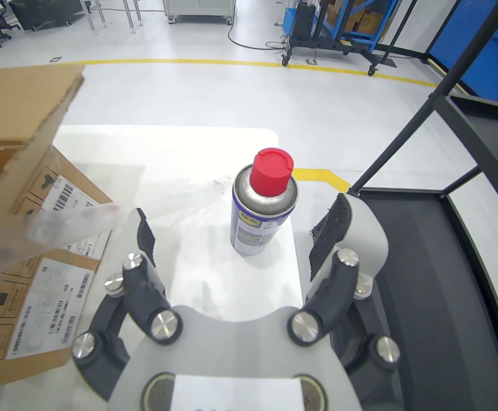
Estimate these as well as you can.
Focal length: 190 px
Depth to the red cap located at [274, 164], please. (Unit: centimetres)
14.8
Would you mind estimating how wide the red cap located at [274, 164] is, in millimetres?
31
